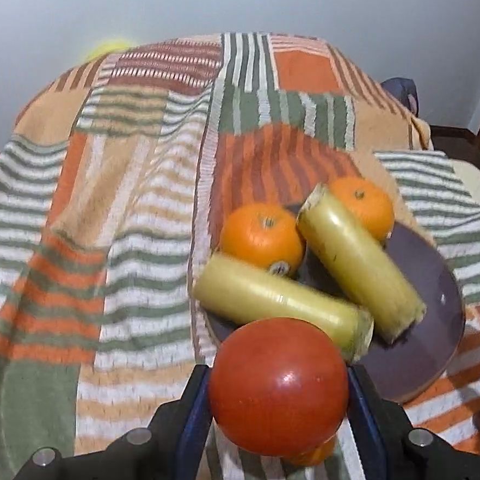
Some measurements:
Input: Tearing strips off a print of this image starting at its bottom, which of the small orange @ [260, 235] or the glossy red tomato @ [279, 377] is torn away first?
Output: The glossy red tomato
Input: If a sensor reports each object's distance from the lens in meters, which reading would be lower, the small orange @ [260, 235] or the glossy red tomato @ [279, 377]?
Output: The glossy red tomato
